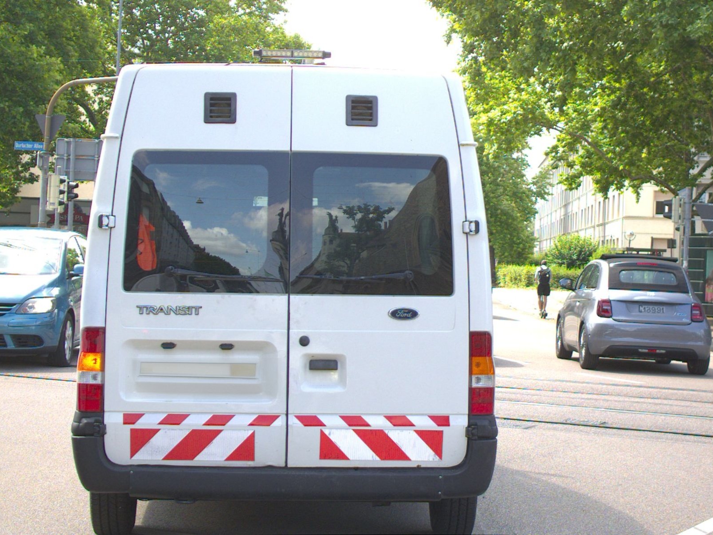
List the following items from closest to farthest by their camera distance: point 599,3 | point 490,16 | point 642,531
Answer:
point 642,531 → point 490,16 → point 599,3

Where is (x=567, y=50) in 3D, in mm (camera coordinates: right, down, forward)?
(4735, -4822, 34103)

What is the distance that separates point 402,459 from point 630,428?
21.8 feet

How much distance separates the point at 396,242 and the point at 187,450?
117 inches

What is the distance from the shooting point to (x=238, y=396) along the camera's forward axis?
6.74 meters

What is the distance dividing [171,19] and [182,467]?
68.5 metres

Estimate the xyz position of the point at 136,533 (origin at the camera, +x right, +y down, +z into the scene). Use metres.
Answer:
(-1.05, 1.27, 7.33)

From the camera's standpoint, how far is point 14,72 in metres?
53.0

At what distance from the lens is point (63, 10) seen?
183ft

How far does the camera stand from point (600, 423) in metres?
13.2

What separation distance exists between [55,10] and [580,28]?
26.8 metres

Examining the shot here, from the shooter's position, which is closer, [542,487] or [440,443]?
[440,443]

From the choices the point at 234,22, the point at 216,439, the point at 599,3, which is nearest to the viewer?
the point at 216,439

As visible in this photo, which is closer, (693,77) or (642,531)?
(642,531)

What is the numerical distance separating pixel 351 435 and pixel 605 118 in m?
56.8

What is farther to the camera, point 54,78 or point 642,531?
point 54,78

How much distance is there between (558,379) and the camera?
18078 millimetres

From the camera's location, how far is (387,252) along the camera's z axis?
941 cm

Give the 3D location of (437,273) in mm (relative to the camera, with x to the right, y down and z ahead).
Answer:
(406, 27, 7668)

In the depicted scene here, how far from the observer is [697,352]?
19.4 meters

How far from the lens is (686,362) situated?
66.5 ft

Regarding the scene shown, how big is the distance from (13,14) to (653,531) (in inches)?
2145

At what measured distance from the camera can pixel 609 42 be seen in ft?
131
